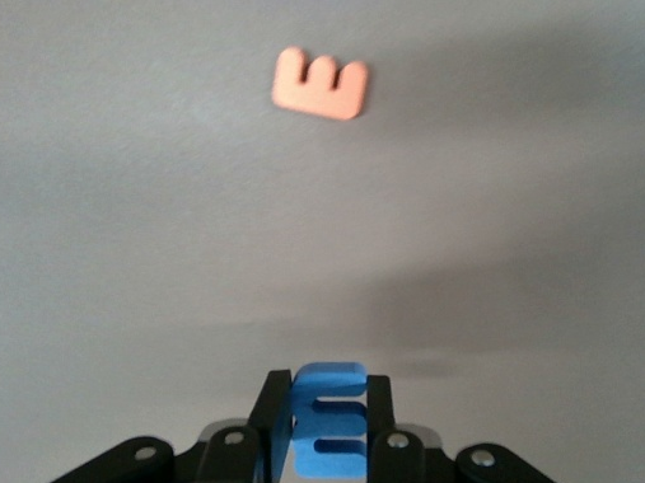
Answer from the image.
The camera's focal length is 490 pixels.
Question: Range to point (x=449, y=229) (cm)? Digits only.
Answer: 18.9

Question: I want to know how far point (x=205, y=422) is from the camera. I need it in cm. Digits only.
Answer: 23.5

Question: the depth at point (x=638, y=193) (cm)? Digits only.
Answer: 17.2

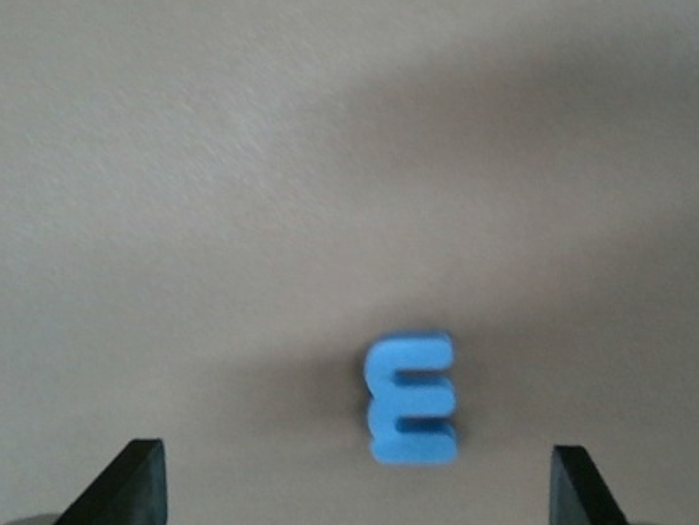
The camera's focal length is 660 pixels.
Question: Range to point (x=240, y=421) (cm)? Digits only.
Answer: 20.0

Question: I want to know how far point (x=272, y=191) is from the camera. I need it in cm. Digits only.
Answer: 18.3

Question: the depth at point (x=531, y=524) (cm)? Digits only.
Answer: 19.3

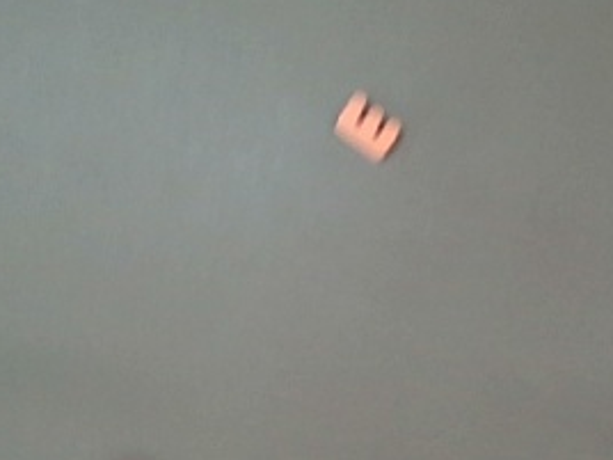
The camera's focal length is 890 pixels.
Question: Range to point (x=504, y=223) (cm)? Digits only.
Answer: 48.7

Question: I want to know how far point (x=410, y=207) is from the camera. I need it in cm. Digits only.
Answer: 49.7

Question: the depth at point (x=243, y=328) (cm)? Digits only.
Answer: 51.2

